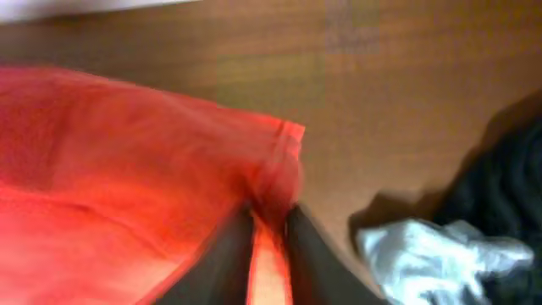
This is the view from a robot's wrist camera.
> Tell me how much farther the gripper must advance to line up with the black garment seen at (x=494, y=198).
8.8 in.
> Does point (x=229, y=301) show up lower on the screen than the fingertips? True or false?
True.
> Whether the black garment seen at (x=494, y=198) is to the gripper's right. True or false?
True.
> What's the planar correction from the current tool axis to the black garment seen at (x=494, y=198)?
Right by 11.4 in / down by 5.1 in.
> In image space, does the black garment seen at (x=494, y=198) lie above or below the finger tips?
Above.
